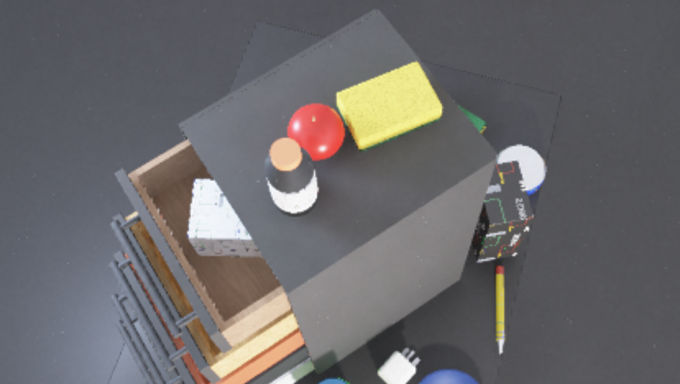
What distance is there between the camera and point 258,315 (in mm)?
958

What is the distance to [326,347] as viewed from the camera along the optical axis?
49.04 inches

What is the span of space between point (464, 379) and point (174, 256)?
595mm

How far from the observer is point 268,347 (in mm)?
1121

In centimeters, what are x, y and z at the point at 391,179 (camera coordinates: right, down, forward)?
(5.7, -1.4, 95.7)

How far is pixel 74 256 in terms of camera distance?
221.5 centimetres

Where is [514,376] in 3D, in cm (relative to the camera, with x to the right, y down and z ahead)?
(40.9, 43.0, 206.4)

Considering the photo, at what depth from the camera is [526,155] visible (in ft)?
4.808

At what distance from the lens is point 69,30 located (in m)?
2.467

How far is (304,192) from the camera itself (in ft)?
2.924

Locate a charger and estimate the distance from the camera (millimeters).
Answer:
(398, 370), 1340 millimeters

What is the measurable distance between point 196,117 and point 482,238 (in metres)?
0.548

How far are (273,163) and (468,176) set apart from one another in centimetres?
23.4

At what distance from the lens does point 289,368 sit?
50.08 inches

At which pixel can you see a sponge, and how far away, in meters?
[388, 107], 0.954 meters

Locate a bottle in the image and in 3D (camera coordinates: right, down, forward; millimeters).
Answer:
(291, 178), at (-48, -14, 859)
